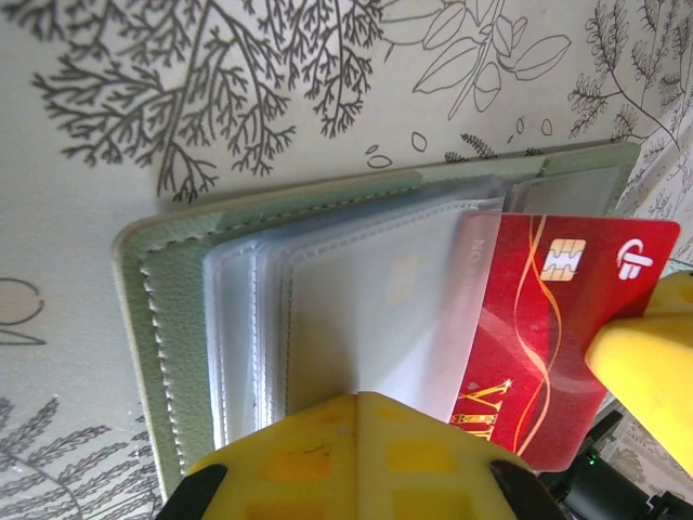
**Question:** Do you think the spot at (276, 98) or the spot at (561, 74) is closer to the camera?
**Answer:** the spot at (276, 98)

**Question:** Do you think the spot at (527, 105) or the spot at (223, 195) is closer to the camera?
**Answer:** the spot at (223, 195)

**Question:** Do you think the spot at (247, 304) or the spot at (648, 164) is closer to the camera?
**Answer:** the spot at (247, 304)

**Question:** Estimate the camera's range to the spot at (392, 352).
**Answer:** 9.5 cm

